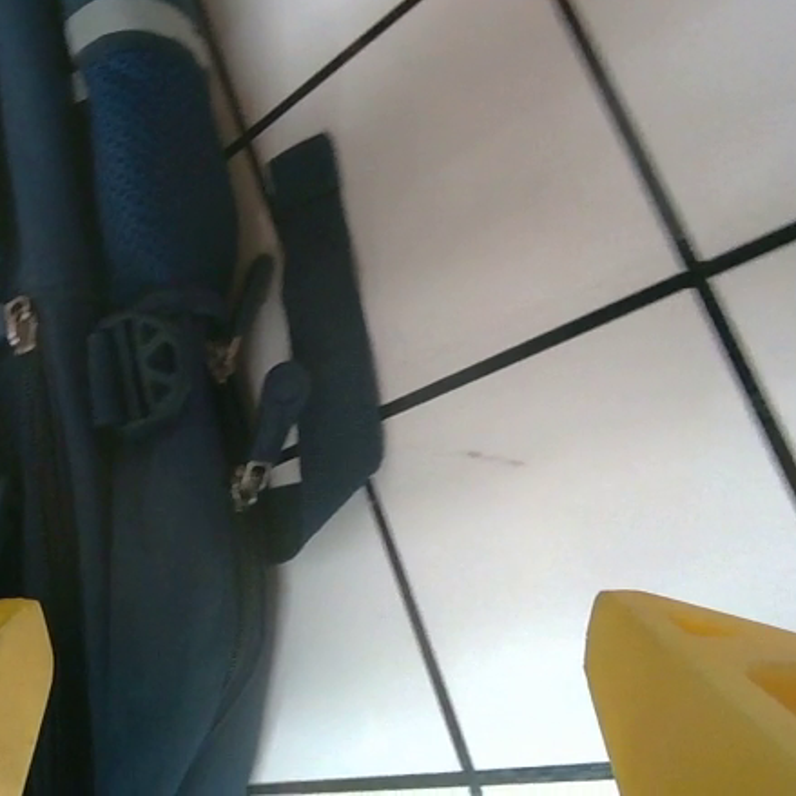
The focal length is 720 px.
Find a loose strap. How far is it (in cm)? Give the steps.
Position in the image: (329, 334)
Endpoints: (318, 530), (333, 144)
Size in pixels = √((333 - 318)² + (530 - 144)²) = 386 px
True size ≈ 11.5 cm
Depth = focal length · true size / size in pixels = 720 · 11.5 / 386 = 21.5 cm
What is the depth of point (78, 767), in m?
0.196
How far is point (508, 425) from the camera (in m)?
0.181
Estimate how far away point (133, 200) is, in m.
0.191
